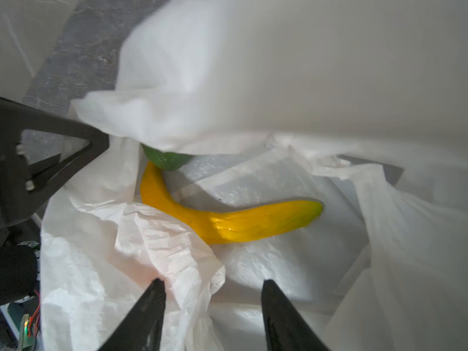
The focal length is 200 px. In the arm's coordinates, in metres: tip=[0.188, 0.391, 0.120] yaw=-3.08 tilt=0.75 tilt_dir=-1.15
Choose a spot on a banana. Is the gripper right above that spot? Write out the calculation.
Banana: at (234, 224)
Going straight down, the gripper lands at: (245, 254)
Gap right in the picture ≈ -0.005 m
Gap up in the picture ≈ 0.026 m
Picture right, in the arm's axes = (cos(yaw), sin(yaw)) = (cos(-3.08), sin(-3.08)) = (-0.998, -0.062)
Picture up, in the arm's axes = (-sin(yaw), cos(yaw)) = (0.062, -0.998)
Move = gap right · picture right + gap up · picture up = -0.005 · (-0.998, -0.062) + 0.026 · (0.062, -0.998) = (0.007, -0.026) m
Goal = tip + move = (0.188, 0.391) + (0.007, -0.026) = (0.195, 0.365) m
Length of the move = √(0.007² + (-0.026)²) = 0.027 m
Lined up (within 0.02 m)? 0.027 ≥ 0.02, so no
